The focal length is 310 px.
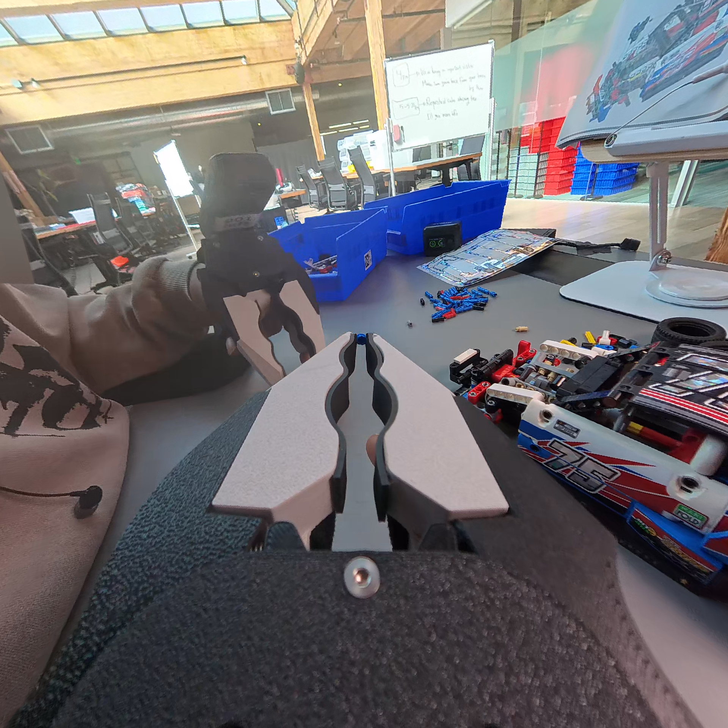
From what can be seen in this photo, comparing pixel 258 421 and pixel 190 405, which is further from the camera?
pixel 190 405

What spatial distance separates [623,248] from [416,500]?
639 millimetres

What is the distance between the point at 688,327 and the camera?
276mm

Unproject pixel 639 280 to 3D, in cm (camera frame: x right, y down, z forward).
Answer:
(35.7, -10.9, 39.6)

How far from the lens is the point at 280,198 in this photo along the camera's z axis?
9.390ft

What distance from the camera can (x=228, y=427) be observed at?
0.083 metres

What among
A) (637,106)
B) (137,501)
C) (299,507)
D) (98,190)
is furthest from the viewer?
(98,190)

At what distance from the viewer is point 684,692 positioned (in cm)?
11.8

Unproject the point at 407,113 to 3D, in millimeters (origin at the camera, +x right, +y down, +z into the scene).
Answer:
(366, -2131, 2595)

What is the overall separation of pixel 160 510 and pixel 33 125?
26.667 feet

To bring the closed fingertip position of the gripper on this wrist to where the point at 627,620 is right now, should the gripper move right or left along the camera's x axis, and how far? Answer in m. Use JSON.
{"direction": "right", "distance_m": 0.042}

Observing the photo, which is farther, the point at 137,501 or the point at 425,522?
the point at 137,501

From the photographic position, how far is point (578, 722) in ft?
0.121

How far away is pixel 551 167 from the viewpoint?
4.399m

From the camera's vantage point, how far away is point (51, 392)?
253 millimetres

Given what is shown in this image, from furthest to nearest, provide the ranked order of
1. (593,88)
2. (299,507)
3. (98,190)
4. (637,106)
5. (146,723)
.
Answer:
1. (98,190)
2. (593,88)
3. (637,106)
4. (299,507)
5. (146,723)

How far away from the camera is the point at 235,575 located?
50 mm

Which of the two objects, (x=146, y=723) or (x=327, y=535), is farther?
(x=327, y=535)

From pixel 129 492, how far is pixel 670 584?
35.5 centimetres

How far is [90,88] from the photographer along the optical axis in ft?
16.283

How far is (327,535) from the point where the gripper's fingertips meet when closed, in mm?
131

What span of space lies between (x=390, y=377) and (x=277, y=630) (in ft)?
0.235

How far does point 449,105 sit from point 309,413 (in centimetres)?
344.5

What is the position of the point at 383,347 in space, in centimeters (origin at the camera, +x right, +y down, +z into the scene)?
(0.8, -0.7, 12.0)

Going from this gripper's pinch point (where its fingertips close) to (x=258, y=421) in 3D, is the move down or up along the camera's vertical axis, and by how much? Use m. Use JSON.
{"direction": "down", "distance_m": 0.030}

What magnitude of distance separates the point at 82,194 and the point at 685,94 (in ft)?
21.391

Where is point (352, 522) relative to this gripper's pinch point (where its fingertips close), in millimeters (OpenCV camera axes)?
(-7, 117, 45)
